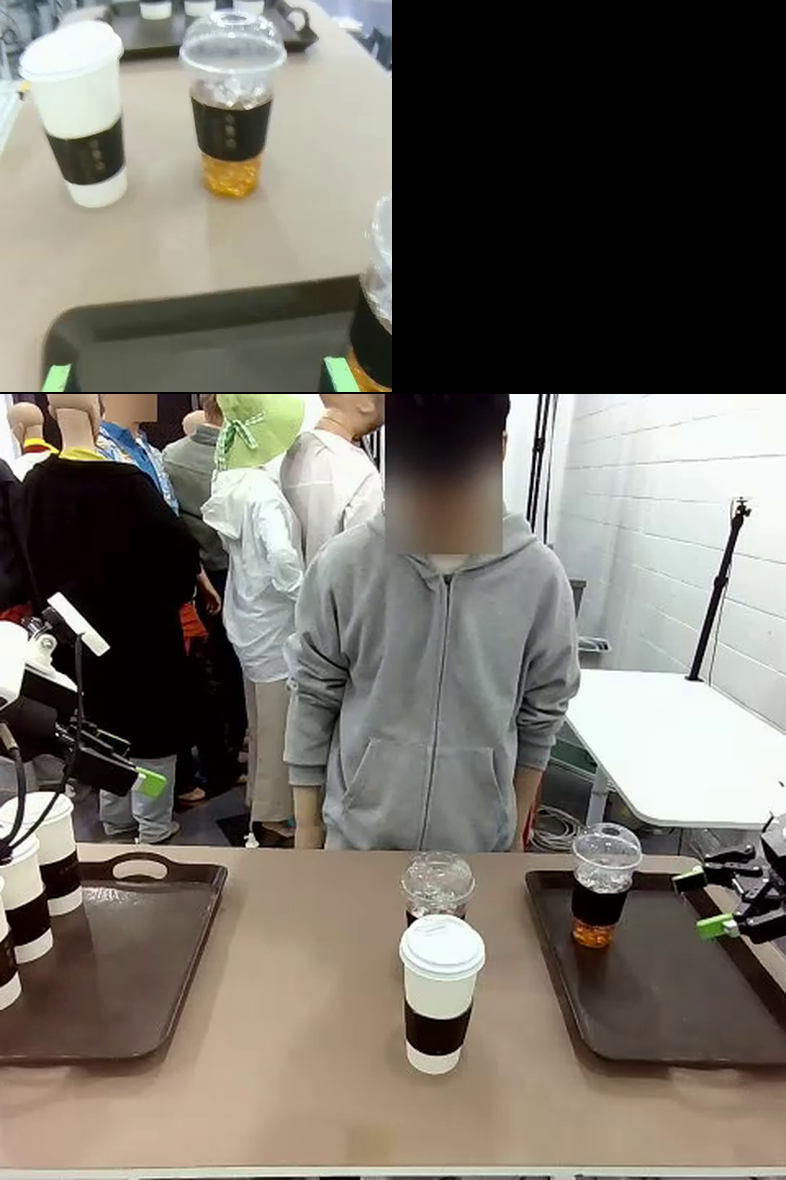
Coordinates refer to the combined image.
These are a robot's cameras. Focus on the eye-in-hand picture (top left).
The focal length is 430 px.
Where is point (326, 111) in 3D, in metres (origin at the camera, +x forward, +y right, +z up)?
(0.564, 0.177, 0.119)

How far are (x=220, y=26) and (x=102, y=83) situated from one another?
0.351 feet

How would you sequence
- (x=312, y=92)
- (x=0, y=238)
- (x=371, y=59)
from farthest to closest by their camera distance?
(x=371, y=59)
(x=312, y=92)
(x=0, y=238)

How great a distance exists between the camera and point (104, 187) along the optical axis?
0.419 meters

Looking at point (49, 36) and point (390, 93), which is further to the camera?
point (390, 93)

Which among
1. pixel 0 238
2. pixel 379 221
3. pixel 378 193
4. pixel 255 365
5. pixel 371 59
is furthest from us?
pixel 371 59

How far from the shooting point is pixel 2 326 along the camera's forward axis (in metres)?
0.331

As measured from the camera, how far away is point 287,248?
1.264 ft

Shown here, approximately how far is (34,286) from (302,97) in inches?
17.16

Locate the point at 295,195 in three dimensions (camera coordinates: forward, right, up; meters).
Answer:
(0.438, 0.103, 0.001)

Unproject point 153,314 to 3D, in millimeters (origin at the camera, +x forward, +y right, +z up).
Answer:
(313, -34, -88)

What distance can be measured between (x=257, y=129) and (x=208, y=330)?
181mm

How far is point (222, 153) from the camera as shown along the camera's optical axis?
39.5 centimetres

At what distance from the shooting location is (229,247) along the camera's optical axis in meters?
0.389

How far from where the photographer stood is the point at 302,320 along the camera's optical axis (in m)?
0.323

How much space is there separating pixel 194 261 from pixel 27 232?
17.4cm

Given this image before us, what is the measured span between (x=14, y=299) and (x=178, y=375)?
0.165m

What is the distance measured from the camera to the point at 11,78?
2584 millimetres

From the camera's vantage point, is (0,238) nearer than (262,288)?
No

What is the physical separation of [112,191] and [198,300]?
0.168m

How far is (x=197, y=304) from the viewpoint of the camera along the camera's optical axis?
314mm

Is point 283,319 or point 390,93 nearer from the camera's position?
point 283,319

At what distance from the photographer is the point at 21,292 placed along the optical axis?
14.06 inches
